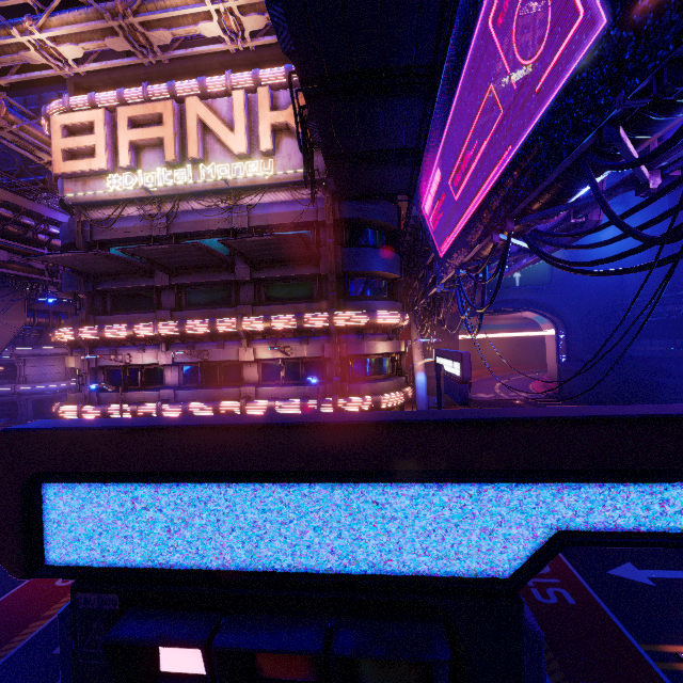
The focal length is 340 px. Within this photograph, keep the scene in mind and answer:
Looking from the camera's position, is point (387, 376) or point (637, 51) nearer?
point (637, 51)

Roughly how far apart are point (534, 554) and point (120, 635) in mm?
2146

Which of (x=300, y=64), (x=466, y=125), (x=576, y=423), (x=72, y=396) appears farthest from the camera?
(x=72, y=396)

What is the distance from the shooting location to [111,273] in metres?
20.4

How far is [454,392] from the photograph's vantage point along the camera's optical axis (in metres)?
11.3

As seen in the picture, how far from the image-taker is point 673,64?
12.8ft

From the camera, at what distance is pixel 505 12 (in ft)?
19.9

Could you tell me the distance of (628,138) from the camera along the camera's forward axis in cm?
577

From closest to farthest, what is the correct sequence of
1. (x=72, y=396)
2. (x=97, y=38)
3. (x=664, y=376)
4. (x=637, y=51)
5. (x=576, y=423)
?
1. (x=576, y=423)
2. (x=637, y=51)
3. (x=97, y=38)
4. (x=72, y=396)
5. (x=664, y=376)

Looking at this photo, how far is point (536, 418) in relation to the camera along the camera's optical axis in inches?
66.9

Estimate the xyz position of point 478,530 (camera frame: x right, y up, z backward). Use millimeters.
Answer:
(709, -979, -1766)

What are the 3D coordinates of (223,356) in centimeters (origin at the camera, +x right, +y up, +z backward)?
(-691, -91, -2000)

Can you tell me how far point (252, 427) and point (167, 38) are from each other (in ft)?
78.6

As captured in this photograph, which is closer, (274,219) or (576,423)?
(576,423)

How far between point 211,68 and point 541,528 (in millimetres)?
29111

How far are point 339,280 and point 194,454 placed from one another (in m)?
18.2

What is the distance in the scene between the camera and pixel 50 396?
42.8 m

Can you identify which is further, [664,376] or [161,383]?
[664,376]

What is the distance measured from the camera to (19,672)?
8.58 m

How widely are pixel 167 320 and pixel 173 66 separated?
53.9 ft

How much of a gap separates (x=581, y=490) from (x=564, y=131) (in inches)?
252

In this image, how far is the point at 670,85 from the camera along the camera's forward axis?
3.91m

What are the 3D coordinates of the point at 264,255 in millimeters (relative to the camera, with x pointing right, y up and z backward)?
(-4170, 4630, -18406)
